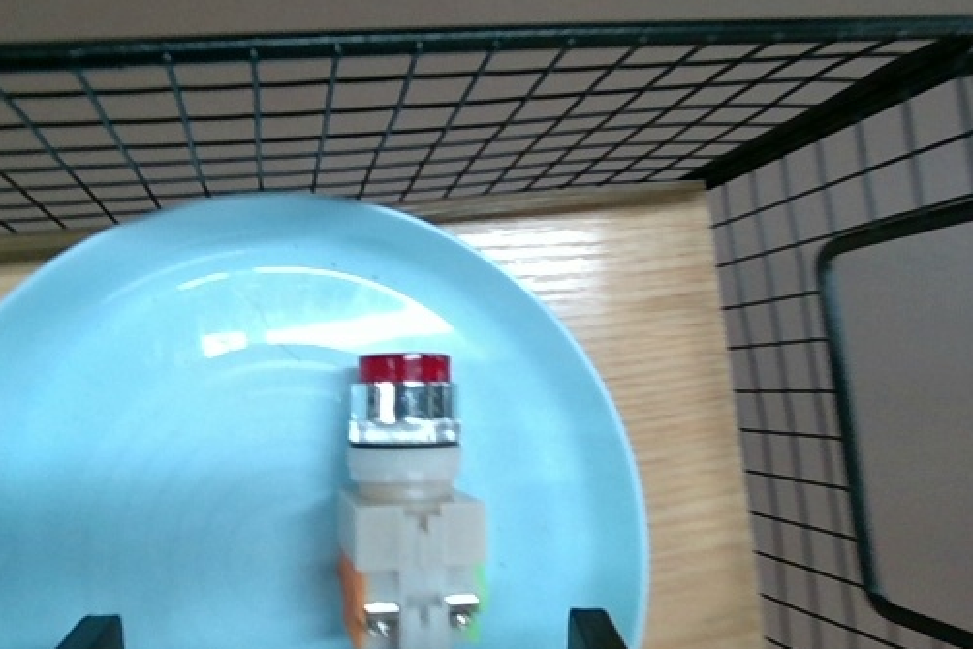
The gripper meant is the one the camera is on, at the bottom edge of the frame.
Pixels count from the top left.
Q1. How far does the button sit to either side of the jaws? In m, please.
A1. right: 0.012 meters

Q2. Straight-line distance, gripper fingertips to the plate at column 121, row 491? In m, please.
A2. 0.084 meters

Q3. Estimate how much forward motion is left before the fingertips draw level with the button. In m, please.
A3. 0.026 meters

